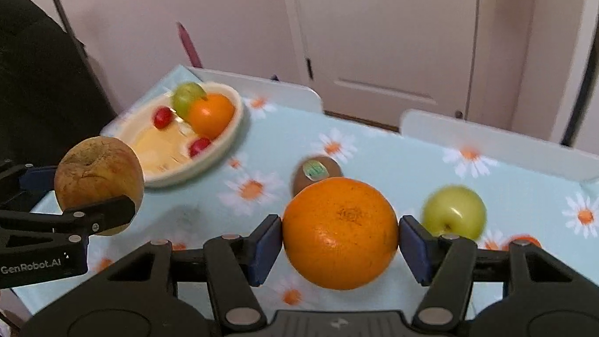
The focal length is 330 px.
The small orange fruit near [339, 227]: how wide?
Answer: roughly 4.8 centimetres
Determine the distance from the bowl near [139, 120] to the green apple near [454, 209].
Answer: roughly 44.8 centimetres
Tell me the distance between the camera and the green apple near [454, 209].
Answer: roughly 23.8 centimetres
Identify the one closer to the camera: the small orange fruit near [339, 227] or the green fruit near [188, 92].
Answer: the small orange fruit
